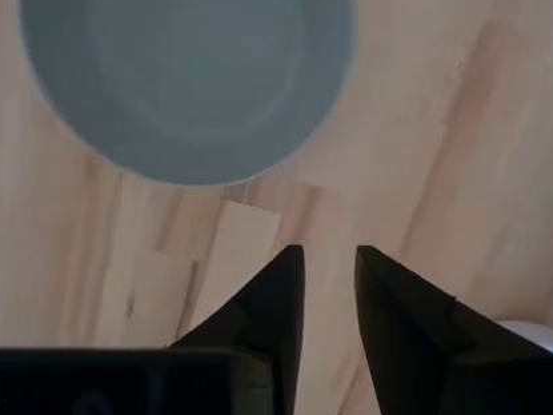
- up or down in the cam view to aim at the grey bowl at pixel x=189, y=43
- up
